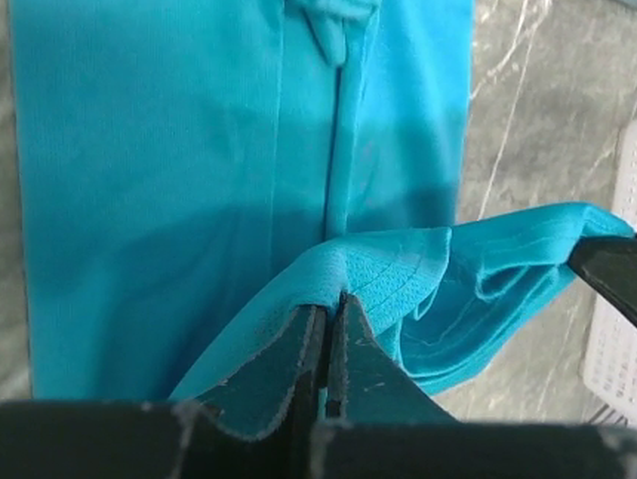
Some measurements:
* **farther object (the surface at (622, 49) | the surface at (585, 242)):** surface at (622, 49)
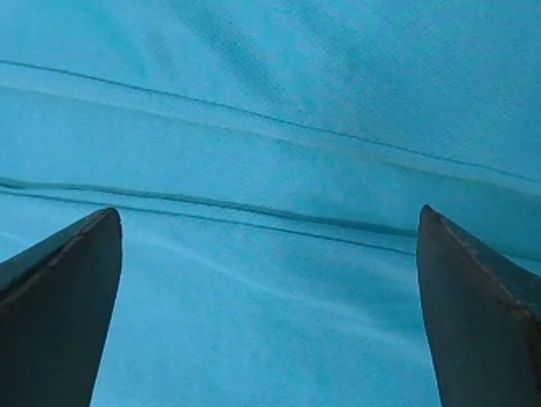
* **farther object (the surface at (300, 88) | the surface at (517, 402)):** surface at (300, 88)
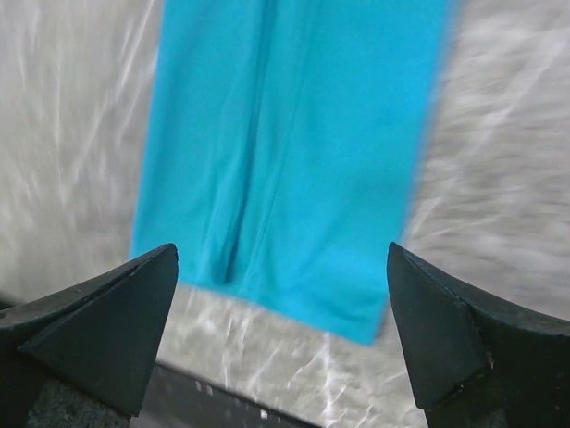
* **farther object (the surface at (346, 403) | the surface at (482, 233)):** surface at (346, 403)
